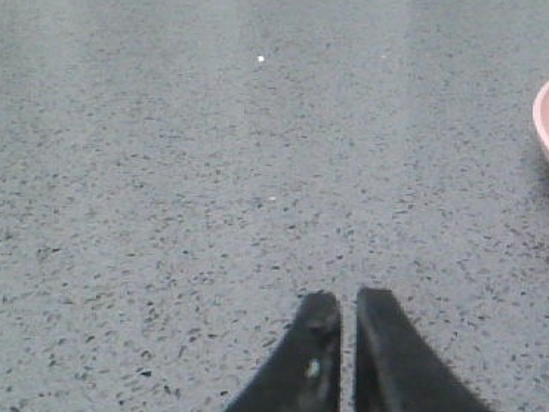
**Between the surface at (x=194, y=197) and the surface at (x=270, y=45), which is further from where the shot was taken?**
The surface at (x=270, y=45).

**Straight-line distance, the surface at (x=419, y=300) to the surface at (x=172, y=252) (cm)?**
Approx. 8.9 centimeters.

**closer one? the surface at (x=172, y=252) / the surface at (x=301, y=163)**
The surface at (x=172, y=252).

